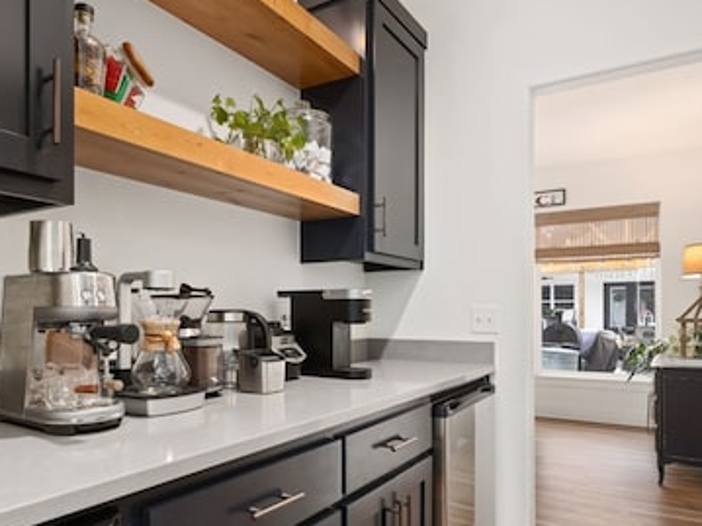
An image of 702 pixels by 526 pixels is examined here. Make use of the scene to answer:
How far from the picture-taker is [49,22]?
1.11 m

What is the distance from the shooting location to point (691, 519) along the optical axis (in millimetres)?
3140

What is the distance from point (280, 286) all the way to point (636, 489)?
9.28 feet

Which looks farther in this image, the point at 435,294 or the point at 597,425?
the point at 597,425

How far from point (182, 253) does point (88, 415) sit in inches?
33.1

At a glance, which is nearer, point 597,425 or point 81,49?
point 81,49

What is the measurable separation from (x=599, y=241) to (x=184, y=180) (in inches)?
215

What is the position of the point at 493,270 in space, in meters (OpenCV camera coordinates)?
(0.62, 0.05, 2.57)

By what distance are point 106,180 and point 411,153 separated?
144 cm

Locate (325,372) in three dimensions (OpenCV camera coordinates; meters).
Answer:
(-0.09, 0.39, 1.97)

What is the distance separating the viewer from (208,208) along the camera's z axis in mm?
1935

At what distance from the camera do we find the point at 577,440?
495cm

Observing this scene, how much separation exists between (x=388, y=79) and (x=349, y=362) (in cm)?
118

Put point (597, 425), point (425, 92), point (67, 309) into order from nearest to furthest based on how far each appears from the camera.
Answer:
1. point (67, 309)
2. point (425, 92)
3. point (597, 425)

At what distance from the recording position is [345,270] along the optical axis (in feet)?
8.93

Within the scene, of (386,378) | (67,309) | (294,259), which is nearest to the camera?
(67,309)

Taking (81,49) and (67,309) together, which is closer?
(67,309)

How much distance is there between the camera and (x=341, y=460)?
1319 mm

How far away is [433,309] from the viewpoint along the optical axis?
270cm

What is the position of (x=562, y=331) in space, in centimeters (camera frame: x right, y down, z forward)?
(234, 79, 649)

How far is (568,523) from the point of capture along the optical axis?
9.95 feet

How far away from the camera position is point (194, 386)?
147 centimetres

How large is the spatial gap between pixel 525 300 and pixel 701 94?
306cm
